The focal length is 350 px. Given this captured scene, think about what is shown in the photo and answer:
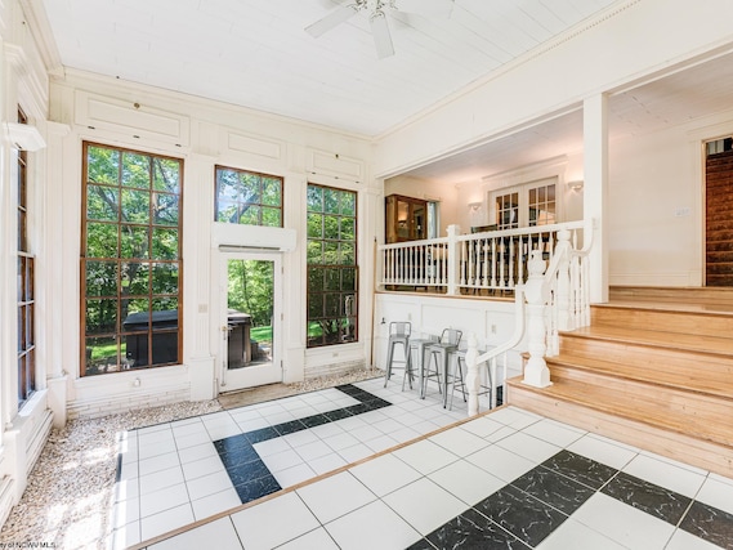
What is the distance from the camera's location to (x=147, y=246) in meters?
4.69

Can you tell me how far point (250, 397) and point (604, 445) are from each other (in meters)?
4.17

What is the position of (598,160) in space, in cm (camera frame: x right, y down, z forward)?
(230, -113, 339)

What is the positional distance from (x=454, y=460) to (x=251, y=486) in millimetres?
1723

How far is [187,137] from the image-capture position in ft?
16.0

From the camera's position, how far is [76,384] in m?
4.24

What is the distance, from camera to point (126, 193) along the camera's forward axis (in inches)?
181

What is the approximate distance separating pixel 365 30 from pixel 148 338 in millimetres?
4388

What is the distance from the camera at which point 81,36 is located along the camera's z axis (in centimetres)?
369

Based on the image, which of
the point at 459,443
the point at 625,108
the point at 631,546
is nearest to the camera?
the point at 631,546

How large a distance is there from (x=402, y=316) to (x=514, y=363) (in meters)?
2.09

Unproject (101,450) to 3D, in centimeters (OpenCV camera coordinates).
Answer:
(-250, 166, 350)

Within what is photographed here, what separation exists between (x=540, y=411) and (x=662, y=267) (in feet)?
13.1

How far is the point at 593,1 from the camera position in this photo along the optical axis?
10.1ft

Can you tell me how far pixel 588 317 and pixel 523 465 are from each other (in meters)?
2.07

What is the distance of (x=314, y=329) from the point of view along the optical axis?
19.2 ft

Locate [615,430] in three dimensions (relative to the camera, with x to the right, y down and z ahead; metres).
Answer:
(1.61, 1.01, 2.21)

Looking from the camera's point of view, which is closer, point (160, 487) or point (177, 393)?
point (160, 487)

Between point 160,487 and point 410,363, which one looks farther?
point 410,363

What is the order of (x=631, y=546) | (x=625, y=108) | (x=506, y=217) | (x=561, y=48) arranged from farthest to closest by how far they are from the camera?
(x=506, y=217)
(x=625, y=108)
(x=561, y=48)
(x=631, y=546)

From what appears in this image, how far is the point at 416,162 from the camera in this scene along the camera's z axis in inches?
220

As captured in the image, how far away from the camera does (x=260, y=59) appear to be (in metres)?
4.01

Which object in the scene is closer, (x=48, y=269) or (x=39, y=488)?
(x=39, y=488)
